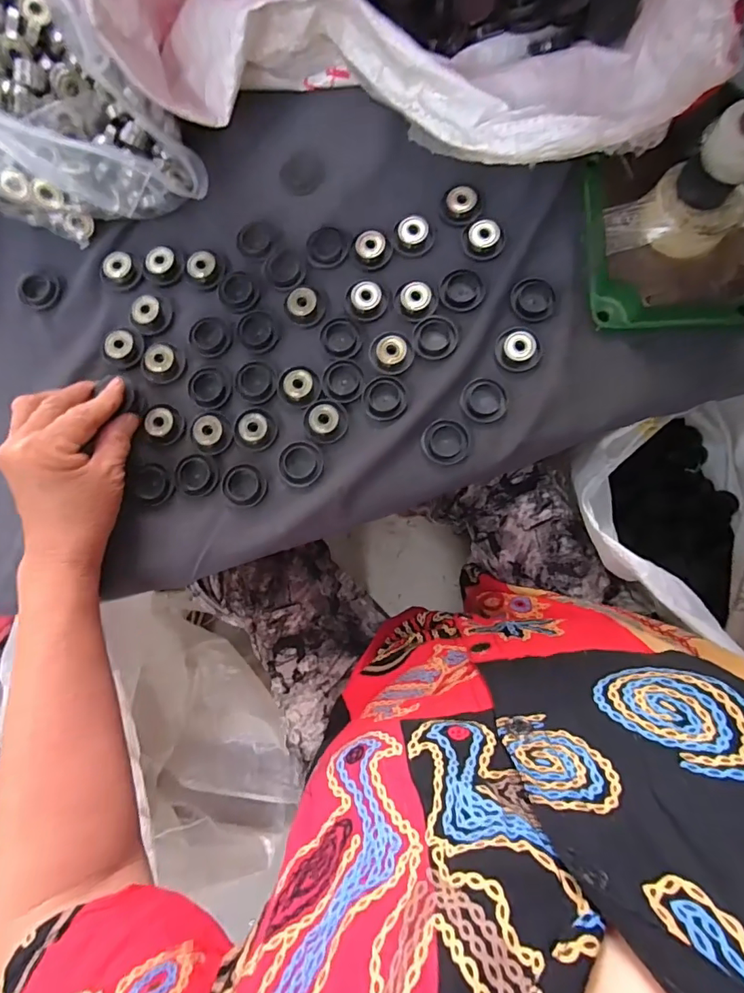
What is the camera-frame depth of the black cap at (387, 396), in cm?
37.1
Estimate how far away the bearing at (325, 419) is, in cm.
36.9
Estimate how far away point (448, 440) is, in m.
0.362
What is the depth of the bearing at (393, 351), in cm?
37.4
